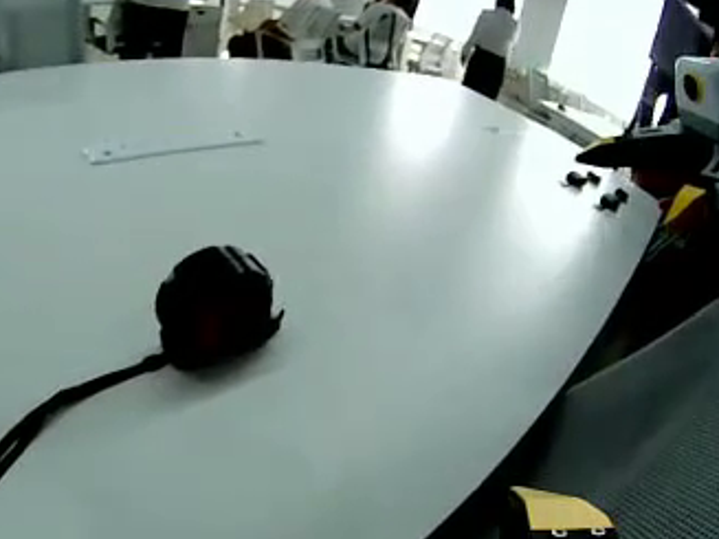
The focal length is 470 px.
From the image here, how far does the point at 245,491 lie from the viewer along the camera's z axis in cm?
26.4

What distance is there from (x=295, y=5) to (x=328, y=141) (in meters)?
3.22

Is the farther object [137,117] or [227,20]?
[227,20]

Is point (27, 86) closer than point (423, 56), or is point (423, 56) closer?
point (27, 86)

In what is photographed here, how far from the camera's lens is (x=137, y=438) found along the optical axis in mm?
266

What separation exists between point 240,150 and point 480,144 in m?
0.70

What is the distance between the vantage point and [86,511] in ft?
0.70

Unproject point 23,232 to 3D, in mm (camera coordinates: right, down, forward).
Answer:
(-334, -39, 382)

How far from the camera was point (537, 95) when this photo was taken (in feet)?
12.50

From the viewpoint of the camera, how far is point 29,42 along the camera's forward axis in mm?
841

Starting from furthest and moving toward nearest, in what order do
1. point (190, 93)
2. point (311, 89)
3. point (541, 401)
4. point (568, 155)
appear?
1. point (568, 155)
2. point (311, 89)
3. point (190, 93)
4. point (541, 401)

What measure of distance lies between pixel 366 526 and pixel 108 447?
174 mm

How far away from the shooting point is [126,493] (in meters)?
0.23

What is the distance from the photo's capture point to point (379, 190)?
0.70 m

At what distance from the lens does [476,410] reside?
387 mm

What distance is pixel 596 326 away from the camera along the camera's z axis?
580 millimetres

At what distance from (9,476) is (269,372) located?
0.674ft

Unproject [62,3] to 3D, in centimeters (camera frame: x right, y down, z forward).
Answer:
(-70.5, -69.5, 86.9)

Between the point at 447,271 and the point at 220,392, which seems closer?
the point at 220,392

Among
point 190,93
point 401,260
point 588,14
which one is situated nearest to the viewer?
point 401,260

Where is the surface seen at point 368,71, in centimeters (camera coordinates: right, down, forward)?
(5.8, -70.7, 158.8)

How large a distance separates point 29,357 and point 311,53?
3.88 metres

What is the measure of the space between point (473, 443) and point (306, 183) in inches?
16.76
